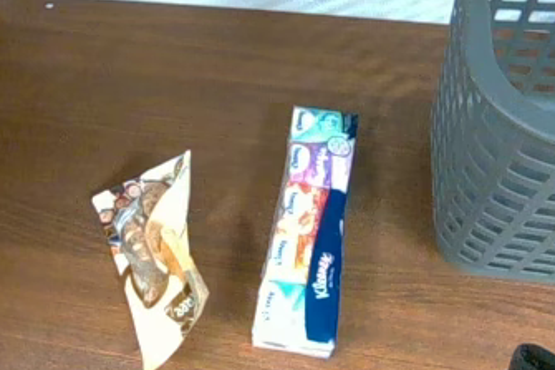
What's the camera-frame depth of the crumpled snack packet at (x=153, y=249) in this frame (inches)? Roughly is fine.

21 in.

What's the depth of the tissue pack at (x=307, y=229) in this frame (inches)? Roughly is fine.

21 in.

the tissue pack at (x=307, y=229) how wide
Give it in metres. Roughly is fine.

Maybe 0.07 m.

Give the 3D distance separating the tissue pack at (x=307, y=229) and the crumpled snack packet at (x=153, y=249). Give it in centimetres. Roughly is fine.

Around 15 cm.

